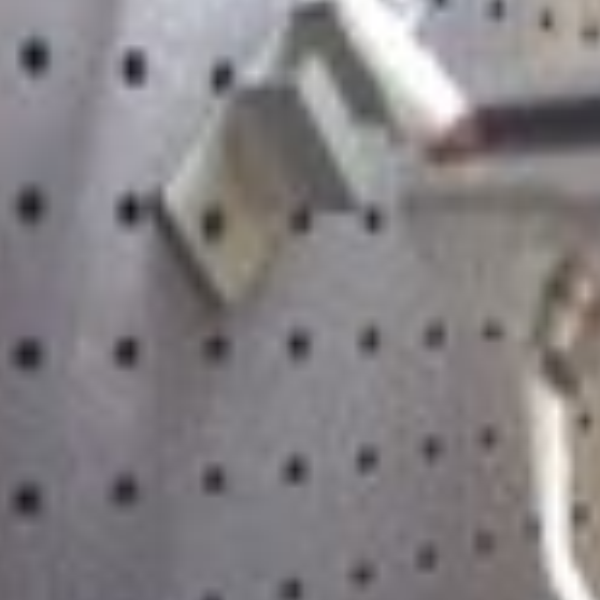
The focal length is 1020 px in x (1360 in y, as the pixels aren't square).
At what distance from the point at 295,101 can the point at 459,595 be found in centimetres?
13.7

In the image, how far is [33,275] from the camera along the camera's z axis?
21.6 cm

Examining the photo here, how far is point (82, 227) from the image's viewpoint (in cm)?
22.3

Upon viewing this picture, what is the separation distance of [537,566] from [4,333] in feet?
0.629

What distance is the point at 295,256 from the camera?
25.9 centimetres

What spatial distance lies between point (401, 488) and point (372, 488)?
1.1cm

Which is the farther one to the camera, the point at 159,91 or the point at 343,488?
the point at 343,488

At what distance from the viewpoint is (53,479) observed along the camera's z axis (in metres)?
0.221

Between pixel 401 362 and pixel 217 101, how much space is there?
8.0cm

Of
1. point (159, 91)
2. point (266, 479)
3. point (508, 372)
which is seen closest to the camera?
point (159, 91)

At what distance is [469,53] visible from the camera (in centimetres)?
29.7

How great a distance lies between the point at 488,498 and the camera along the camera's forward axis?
1.016 feet

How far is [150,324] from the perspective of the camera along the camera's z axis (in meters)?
0.234

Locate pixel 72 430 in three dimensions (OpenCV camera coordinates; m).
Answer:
(-0.051, 0.022, 0.224)

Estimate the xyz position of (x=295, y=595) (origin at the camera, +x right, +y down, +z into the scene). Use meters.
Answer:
(-0.001, 0.059, 0.268)

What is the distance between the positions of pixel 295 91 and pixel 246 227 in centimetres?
3.2

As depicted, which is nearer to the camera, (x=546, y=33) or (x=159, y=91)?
(x=159, y=91)

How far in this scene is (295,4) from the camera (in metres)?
0.253

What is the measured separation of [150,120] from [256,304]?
45mm

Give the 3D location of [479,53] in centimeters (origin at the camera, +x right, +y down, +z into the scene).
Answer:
(5.4, -5.5, 29.9)

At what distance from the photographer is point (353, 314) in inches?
10.71

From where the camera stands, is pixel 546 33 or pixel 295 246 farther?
pixel 546 33

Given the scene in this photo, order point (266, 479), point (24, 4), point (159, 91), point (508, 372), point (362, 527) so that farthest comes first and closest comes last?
point (508, 372) > point (362, 527) > point (266, 479) > point (159, 91) > point (24, 4)
